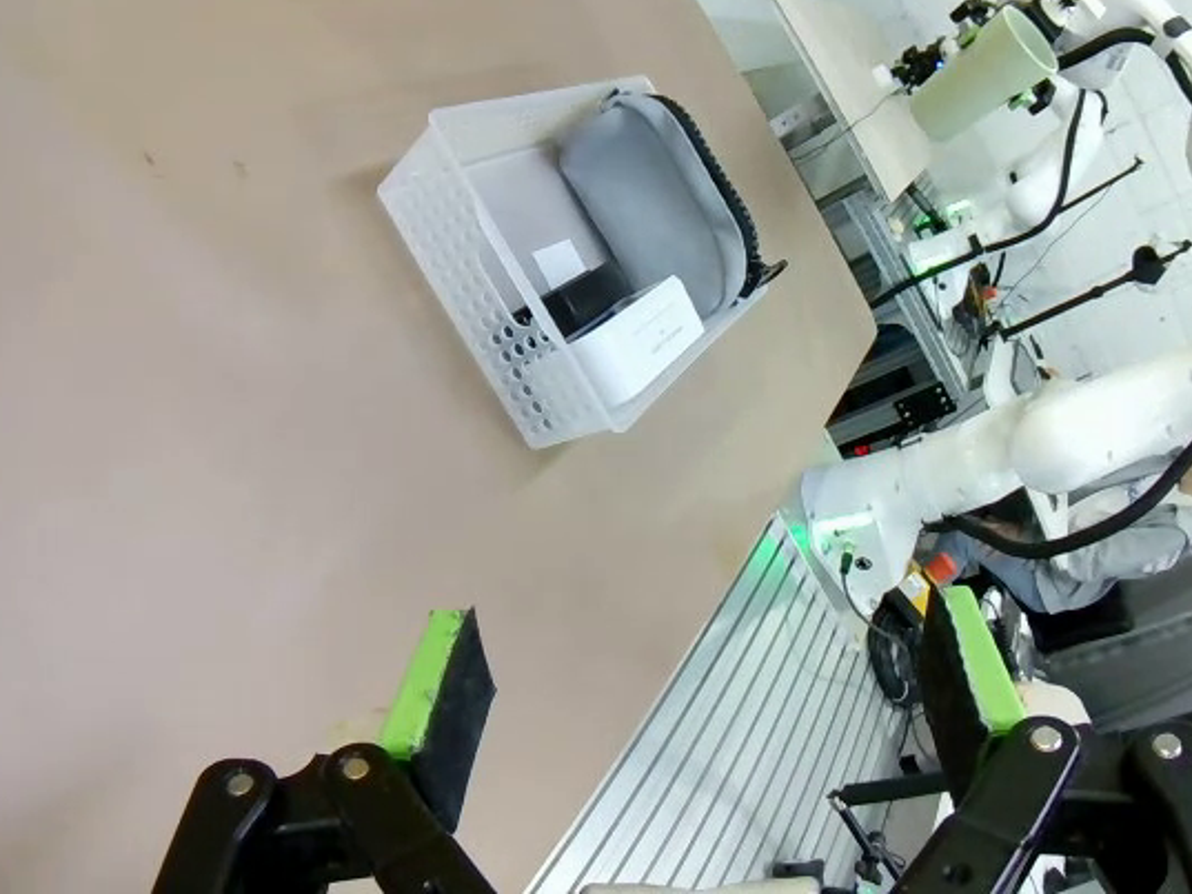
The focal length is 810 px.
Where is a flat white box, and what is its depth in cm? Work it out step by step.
Pixel: (647, 331)
Opposite edges: (620, 312), (663, 371)
Size in the image = sqrt((663 - 620)**2 + (371 - 312)**2) = 73 px
True size ~ 4.7 cm
Distance = focal length * true size / size in the image = 810 * 4.7 / 73 = 52.2 cm
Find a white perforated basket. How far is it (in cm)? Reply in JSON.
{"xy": [476, 254], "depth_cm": 45.1}
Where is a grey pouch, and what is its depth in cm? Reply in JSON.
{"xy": [647, 214], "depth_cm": 61.7}
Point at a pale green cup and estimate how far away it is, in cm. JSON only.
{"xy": [980, 72], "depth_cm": 75.9}
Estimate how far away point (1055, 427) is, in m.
0.784
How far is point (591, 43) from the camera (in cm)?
75.6
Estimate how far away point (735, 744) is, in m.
0.759
